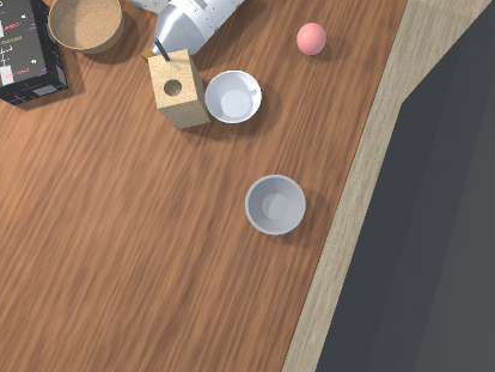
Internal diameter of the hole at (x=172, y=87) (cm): 2
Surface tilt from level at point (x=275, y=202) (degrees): 0
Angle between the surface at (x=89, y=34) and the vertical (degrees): 90
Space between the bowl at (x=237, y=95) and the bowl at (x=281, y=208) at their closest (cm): 9
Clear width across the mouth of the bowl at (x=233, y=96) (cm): 8
